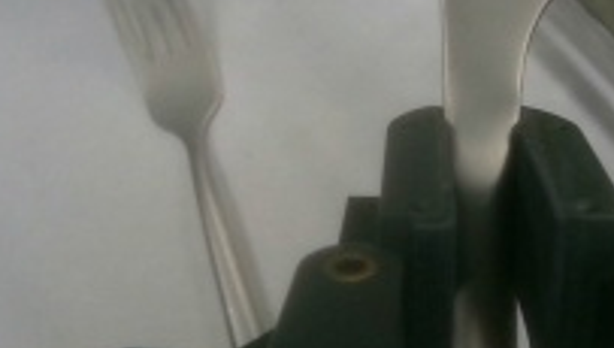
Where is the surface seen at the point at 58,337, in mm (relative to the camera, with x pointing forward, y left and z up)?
(199, 66, -44)

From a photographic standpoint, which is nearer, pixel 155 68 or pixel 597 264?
pixel 597 264

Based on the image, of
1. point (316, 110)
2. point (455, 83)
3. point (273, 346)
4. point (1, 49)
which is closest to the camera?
point (273, 346)

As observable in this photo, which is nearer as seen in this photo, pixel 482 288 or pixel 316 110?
pixel 482 288

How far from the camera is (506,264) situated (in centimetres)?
8.1

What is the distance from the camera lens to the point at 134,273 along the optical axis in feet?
0.65

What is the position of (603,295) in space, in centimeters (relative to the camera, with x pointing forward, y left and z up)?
(6.8, -3.2, -1.3)

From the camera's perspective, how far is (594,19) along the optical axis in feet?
0.62

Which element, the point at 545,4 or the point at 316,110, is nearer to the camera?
the point at 545,4

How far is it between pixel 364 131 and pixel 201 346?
74 mm

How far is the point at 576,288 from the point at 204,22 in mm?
169

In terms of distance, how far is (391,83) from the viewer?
0.20 m

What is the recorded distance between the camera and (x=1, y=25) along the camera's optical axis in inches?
8.91

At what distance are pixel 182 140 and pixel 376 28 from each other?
0.222ft

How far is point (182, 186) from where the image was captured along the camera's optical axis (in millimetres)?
202

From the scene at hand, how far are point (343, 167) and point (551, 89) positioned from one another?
0.218 ft

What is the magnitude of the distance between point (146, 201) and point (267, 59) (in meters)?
0.06

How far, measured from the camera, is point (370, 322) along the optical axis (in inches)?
2.41

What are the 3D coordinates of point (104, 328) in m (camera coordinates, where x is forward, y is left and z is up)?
(0.197, 0.054, -0.042)

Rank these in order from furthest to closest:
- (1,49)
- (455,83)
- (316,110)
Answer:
(1,49)
(316,110)
(455,83)

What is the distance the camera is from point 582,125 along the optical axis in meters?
0.18

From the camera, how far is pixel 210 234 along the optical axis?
197 millimetres

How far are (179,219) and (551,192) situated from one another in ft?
0.47
